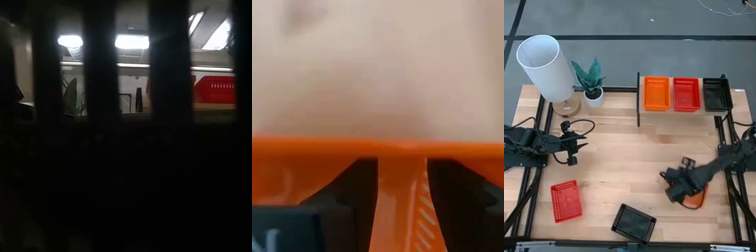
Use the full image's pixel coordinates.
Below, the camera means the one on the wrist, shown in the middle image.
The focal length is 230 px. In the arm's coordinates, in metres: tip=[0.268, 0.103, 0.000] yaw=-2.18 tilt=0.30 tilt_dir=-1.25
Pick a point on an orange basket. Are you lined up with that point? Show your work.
Orange basket: pixel (400, 189)
Where the gripper would land: (397, 156)
Gap right in the picture ≈ 0.003 m
Gap up in the picture ≈ -0.019 m
Picture right, in the arm's axes = (cos(yaw), sin(yaw)) = (cos(-2.18), sin(-2.18)) = (-0.572, -0.820)
Picture up, in the arm's axes = (-sin(yaw), cos(yaw)) = (0.820, -0.572)
Move = gap right × picture right + gap up × picture up = 0.003 × (-0.572, -0.820) + (-0.019) × (0.820, -0.572) = (-0.017, 0.008) m
Goal = tip + move = (0.268, 0.103) + (-0.017, 0.008) = (0.251, 0.111) m
Distance to move = √((-0.017)² + 0.008²) = 0.019 m
Lined up (within 0.02 m)? 0.019 < 0.02, so yes
